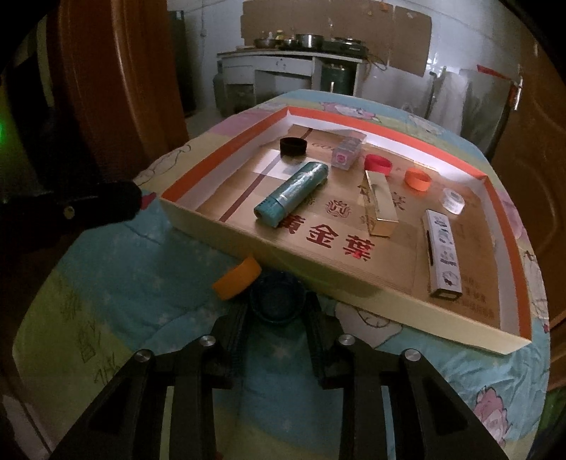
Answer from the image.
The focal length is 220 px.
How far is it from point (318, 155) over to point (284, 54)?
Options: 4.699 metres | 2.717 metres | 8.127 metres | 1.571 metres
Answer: 1.571 metres
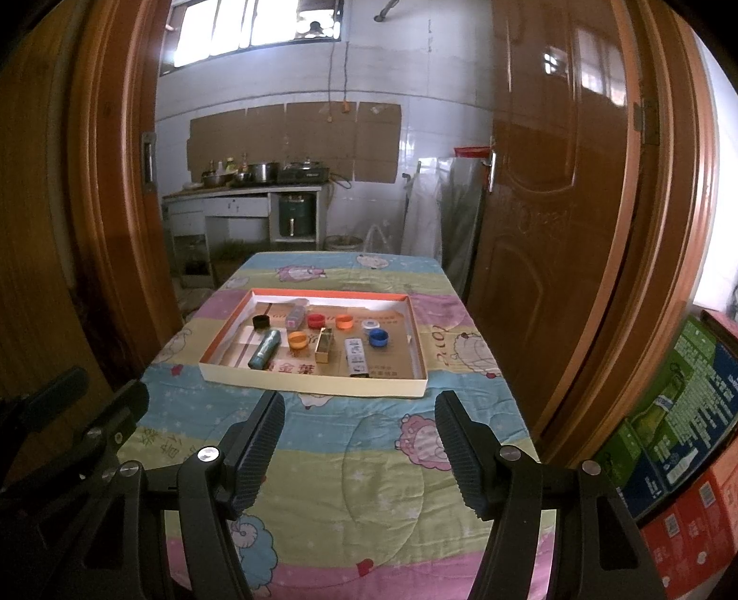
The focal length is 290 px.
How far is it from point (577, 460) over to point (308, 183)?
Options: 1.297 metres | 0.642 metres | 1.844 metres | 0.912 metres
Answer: 1.844 metres
